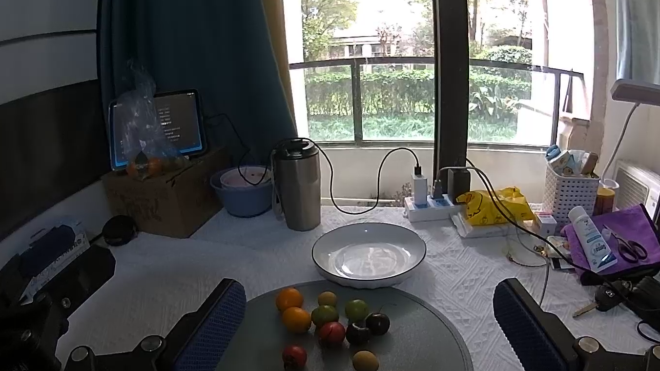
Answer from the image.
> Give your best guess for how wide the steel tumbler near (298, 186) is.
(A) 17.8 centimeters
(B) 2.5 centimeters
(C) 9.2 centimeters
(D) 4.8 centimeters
(C)
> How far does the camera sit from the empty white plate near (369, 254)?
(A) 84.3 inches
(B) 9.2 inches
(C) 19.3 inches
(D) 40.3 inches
(C)
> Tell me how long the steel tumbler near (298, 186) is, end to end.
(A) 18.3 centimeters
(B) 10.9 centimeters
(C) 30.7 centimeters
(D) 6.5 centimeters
(A)
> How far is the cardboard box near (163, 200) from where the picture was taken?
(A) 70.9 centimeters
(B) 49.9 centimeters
(B)
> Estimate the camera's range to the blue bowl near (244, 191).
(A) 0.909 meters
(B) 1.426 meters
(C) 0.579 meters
(C)
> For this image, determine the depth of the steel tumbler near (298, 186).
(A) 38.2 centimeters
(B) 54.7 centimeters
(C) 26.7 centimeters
(B)
